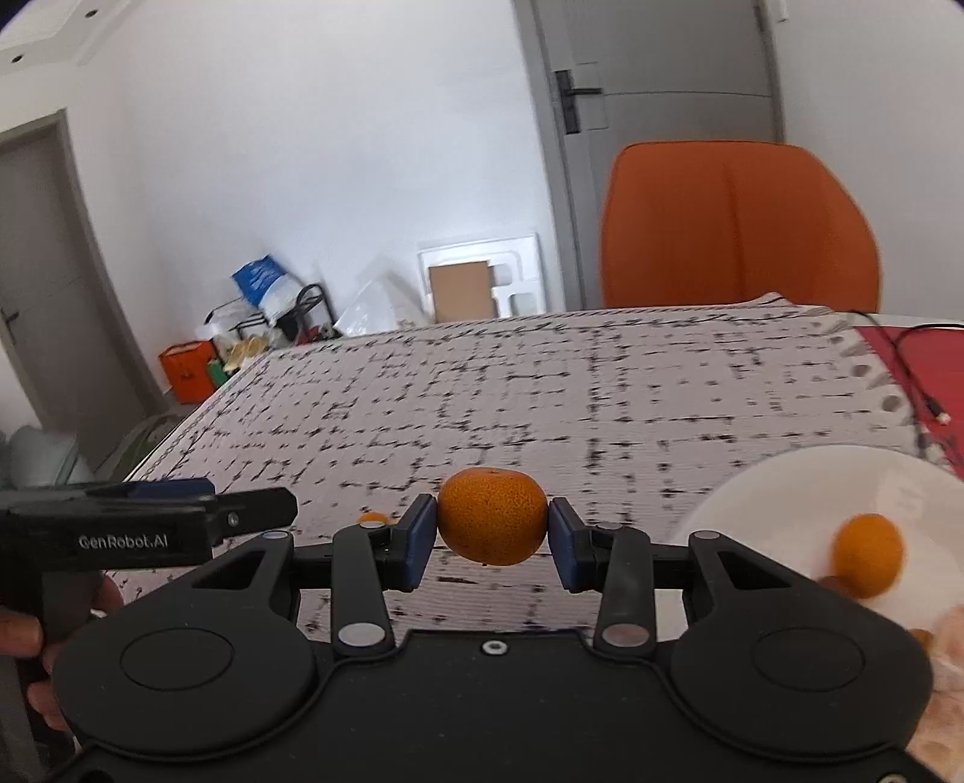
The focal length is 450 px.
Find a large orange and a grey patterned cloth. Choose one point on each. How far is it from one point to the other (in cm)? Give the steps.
Large orange: at (493, 512), depth ≈ 12.2 cm
Grey patterned cloth: at (627, 411), depth ≈ 29.0 cm
Offset across the image ≈ 9.1 cm
Depth offset = 29.0 - 12.2 = 16.8 cm
Straight-line distance = √(offset across the image² + depth offset²) = √(9.1² + 16.8²) = 19.1 cm
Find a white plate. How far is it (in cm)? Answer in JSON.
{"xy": [788, 504], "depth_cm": 17.0}
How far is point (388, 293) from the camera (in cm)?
161.7
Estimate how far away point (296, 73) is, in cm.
130.4
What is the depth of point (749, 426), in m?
0.25
